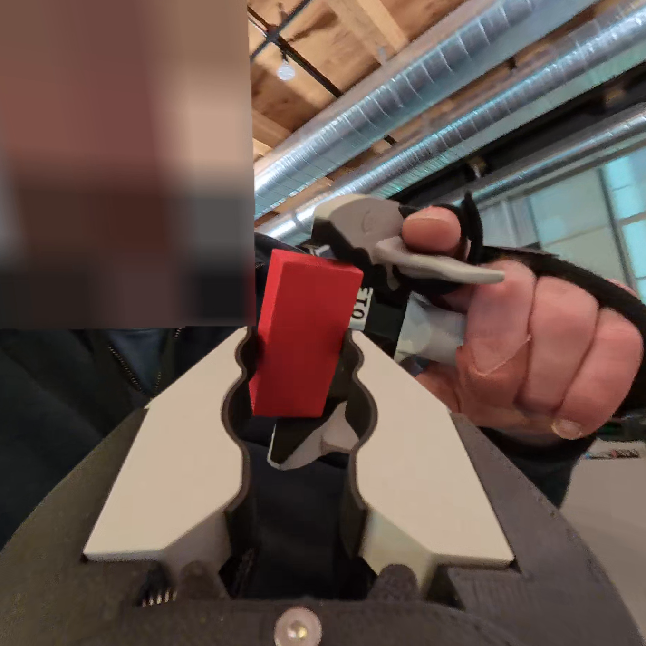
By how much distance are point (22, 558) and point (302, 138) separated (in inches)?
142.79

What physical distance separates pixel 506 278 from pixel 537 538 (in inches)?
4.74

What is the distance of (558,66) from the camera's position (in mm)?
3045

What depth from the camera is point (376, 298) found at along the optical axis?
0.211m

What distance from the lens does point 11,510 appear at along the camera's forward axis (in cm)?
21.9

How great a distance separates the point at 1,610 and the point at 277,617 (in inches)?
1.58

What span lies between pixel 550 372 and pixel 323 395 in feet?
0.309

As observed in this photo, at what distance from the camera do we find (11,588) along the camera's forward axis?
50 millimetres

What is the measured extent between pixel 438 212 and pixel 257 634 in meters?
0.142

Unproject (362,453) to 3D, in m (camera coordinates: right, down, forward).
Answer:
(0.008, 0.028, 0.079)

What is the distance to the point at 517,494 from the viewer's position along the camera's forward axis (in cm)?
7.3

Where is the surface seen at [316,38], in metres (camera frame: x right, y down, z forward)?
(-0.068, -2.066, 3.122)

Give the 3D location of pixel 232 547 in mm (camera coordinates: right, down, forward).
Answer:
(-17, 43, 68)

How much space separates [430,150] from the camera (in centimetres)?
358.4

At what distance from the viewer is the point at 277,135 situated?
386.2 centimetres

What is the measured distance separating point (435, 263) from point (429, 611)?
0.393ft

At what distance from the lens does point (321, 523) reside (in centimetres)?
30.7

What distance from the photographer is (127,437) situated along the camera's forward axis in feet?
0.260
